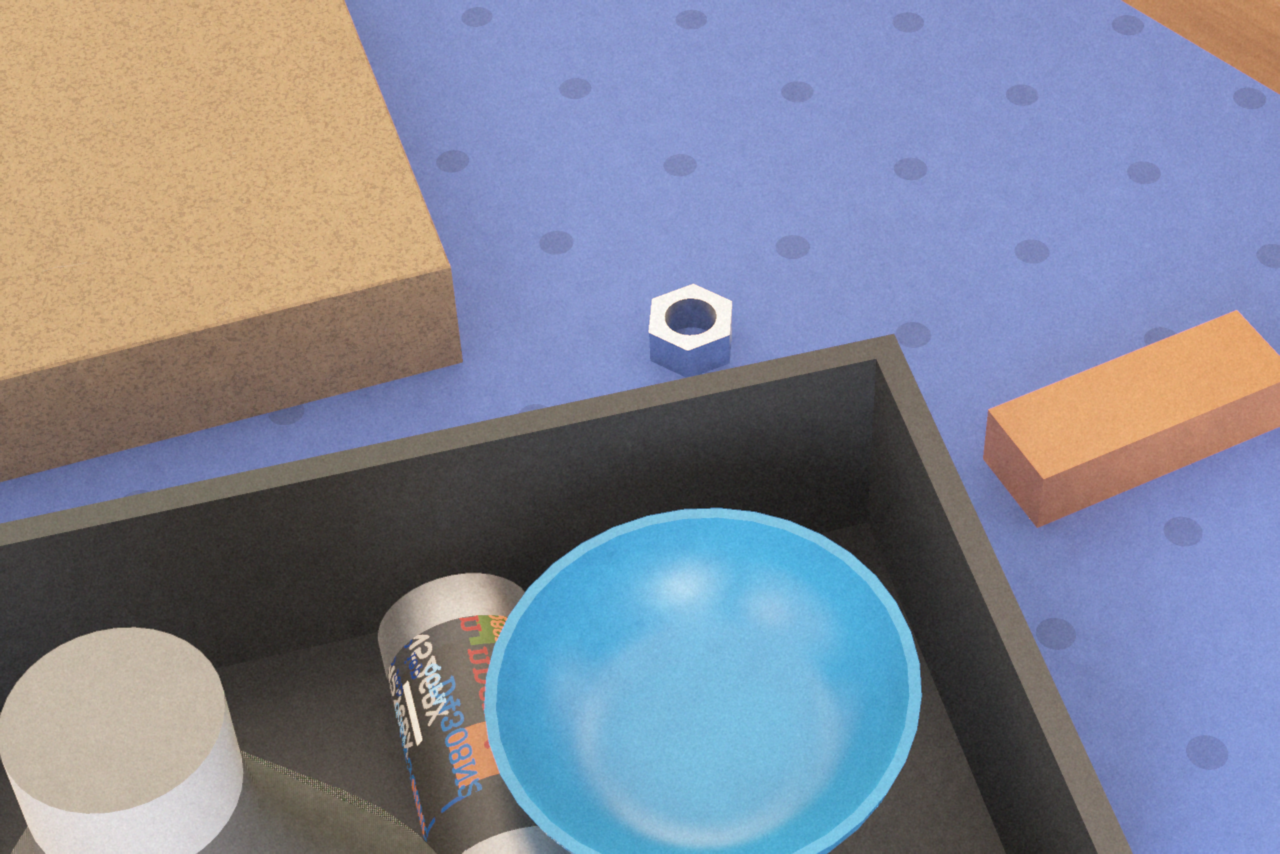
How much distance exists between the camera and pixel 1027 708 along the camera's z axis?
0.614 m

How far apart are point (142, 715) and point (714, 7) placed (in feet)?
2.054

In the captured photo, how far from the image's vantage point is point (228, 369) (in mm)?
765

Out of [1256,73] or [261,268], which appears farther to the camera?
[1256,73]

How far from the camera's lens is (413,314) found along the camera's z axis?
774mm

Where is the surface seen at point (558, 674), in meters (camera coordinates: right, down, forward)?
(-0.022, 0.066, 0.653)

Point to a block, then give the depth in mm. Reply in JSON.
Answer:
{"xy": [1134, 418], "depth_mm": 741}

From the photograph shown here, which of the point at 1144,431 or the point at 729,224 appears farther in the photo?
the point at 729,224

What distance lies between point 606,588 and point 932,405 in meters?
0.163

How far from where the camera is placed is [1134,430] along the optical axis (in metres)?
0.738

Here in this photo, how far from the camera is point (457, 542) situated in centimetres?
70.1

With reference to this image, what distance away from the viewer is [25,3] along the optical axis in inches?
33.80

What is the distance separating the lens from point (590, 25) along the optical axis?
91.0 cm

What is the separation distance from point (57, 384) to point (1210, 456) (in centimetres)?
35.4

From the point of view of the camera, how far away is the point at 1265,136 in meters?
0.857

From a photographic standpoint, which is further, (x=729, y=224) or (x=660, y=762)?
(x=729, y=224)

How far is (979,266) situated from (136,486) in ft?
0.931

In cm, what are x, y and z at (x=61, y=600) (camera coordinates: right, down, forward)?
(-15.9, 4.8, 67.7)
